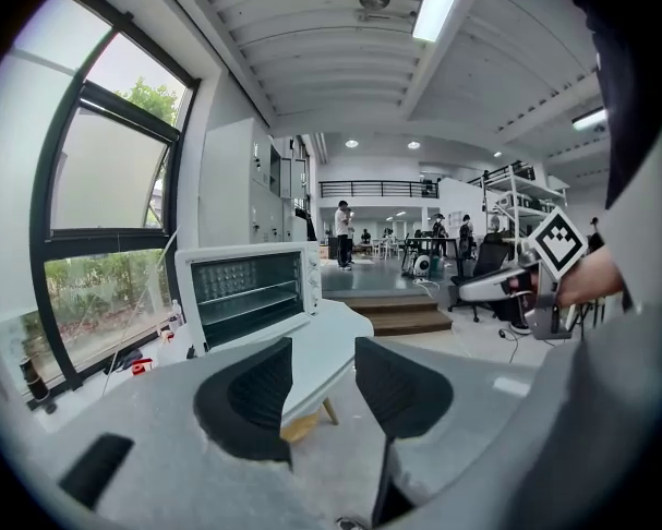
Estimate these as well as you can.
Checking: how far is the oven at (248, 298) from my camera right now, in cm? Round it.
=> 42 centimeters
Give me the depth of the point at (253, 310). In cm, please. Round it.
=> 44 centimeters
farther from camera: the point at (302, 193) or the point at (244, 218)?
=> the point at (302, 193)
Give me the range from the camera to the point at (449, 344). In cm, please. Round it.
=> 135 centimeters
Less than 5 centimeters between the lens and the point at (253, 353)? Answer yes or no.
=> no
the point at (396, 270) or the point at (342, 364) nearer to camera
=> the point at (342, 364)
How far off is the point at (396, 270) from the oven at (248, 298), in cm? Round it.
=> 339 centimeters
